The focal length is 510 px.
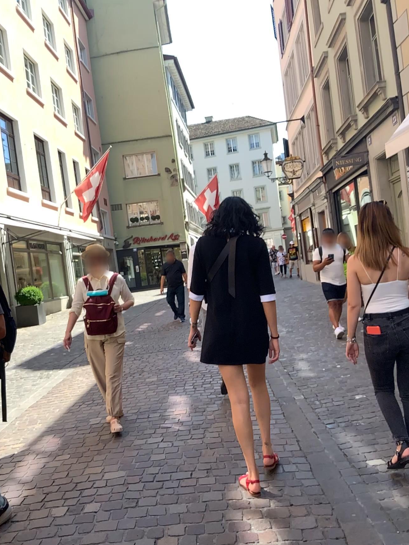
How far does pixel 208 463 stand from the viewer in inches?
129

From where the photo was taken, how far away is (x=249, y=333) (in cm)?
286

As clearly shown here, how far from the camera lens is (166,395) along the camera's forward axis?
4.98 metres

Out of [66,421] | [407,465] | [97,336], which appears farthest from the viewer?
[66,421]

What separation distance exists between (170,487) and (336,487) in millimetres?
951

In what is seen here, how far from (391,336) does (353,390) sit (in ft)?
6.36

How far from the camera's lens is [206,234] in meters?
2.99

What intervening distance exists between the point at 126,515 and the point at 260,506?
72cm

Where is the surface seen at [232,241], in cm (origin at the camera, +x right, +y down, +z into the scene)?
(16, -18, 286)

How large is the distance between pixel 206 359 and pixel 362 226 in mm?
1178

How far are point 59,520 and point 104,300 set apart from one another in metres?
1.87

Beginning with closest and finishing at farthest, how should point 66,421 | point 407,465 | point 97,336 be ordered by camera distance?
point 407,465
point 97,336
point 66,421

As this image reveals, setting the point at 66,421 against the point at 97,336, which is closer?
the point at 97,336

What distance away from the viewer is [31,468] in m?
3.50

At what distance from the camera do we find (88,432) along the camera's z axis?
414 cm

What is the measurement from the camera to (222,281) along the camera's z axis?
2876mm

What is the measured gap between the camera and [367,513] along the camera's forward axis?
8.26ft

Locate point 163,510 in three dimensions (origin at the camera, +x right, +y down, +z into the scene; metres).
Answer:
(-0.22, 1.27, 2.70)

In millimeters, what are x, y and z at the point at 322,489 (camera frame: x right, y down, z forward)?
(658, 1212, 2815)

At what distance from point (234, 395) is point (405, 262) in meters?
1.23

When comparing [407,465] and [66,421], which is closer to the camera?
[407,465]

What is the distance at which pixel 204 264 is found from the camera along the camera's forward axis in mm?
3018
